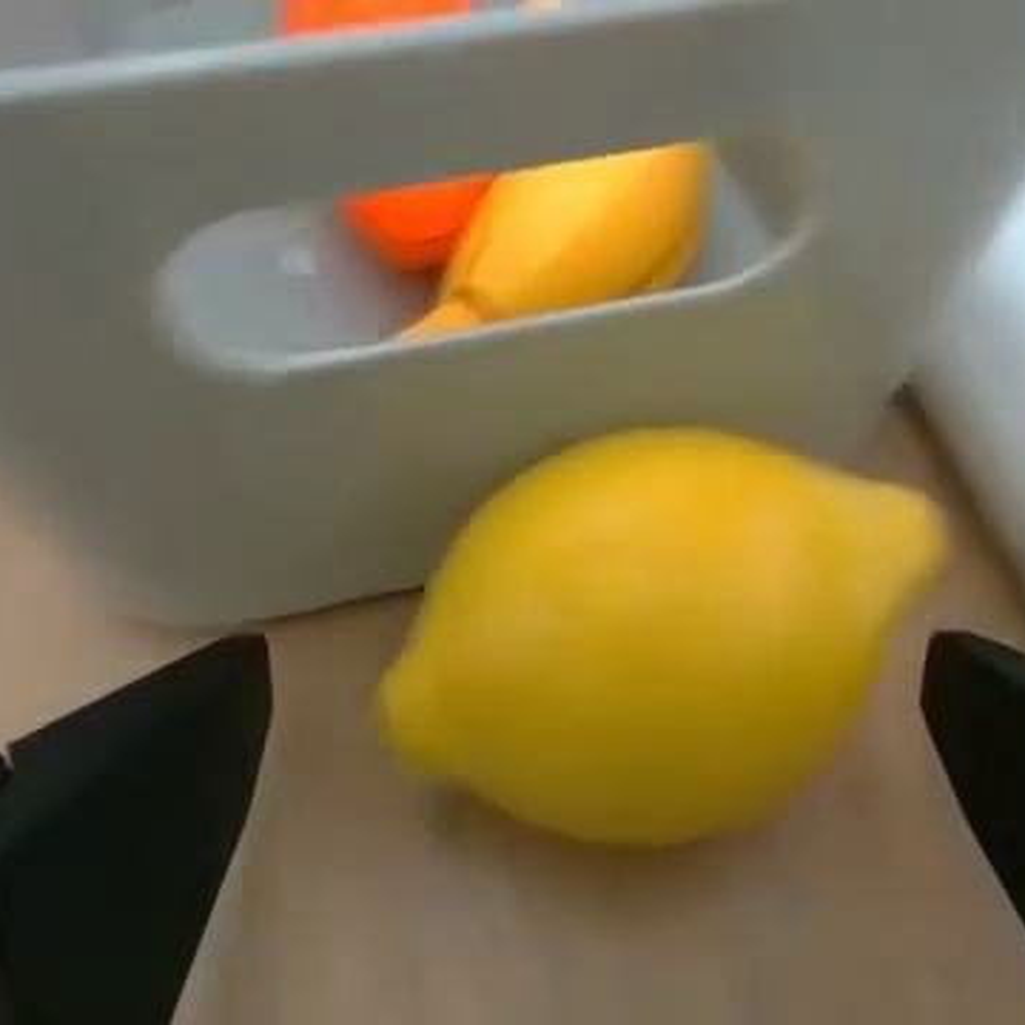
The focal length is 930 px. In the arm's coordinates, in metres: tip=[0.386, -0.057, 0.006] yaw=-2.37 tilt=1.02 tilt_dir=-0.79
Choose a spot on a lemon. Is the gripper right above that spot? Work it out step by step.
Lemon: at (676, 585)
Where the gripper would land: (608, 682)
Gap right in the image: about 0.005 m
Gap up in the image: about -0.005 m (measured in the arm's xy plane; from this camera angle, the point appears above the landing spot)
Image right, in the arm's axes = (cos(yaw), sin(yaw)) = (cos(-2.37), sin(-2.37)) = (-0.717, -0.697)
Image up, in the arm's axes = (-sin(yaw), cos(yaw)) = (0.697, -0.717)
Move = gap right * image right + gap up * image up = 0.005 * (-0.717, -0.697) + (-0.005) * (0.697, -0.717) = (-0.007, 0.000) m
Goal = tip + move = (0.386, -0.057) + (-0.007, 0.000) = (0.379, -0.057) m
Distance to move = sqrt((-0.007)^2 + 0.000^2) = 0.007 m
Lined up (within 0.02 m)? 0.007 < 0.02, so yes
